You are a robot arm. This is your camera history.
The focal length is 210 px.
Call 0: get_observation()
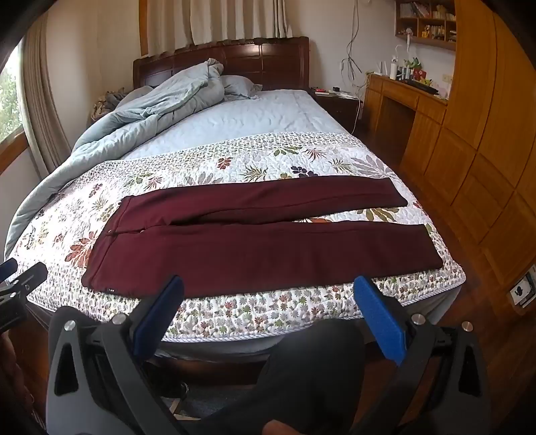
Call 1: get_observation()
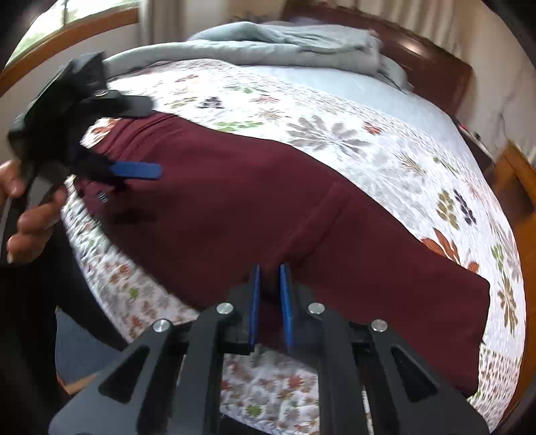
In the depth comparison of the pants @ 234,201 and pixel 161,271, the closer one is pixel 161,271.
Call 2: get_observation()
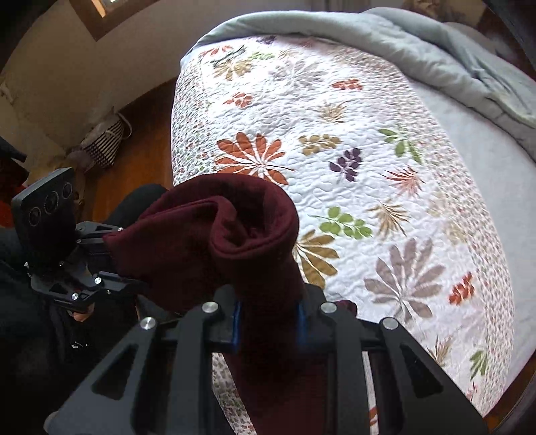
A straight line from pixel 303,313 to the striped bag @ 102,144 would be 151 cm long.
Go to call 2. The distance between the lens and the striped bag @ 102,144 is 95 cm.
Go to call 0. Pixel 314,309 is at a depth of 32 cm.
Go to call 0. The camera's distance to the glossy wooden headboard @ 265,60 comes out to 146 cm.
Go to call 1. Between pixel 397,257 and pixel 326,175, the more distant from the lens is pixel 326,175.
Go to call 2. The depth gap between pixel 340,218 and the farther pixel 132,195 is 5 cm.
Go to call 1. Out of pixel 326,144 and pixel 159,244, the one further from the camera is pixel 326,144.
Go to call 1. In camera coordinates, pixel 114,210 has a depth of 17 cm.
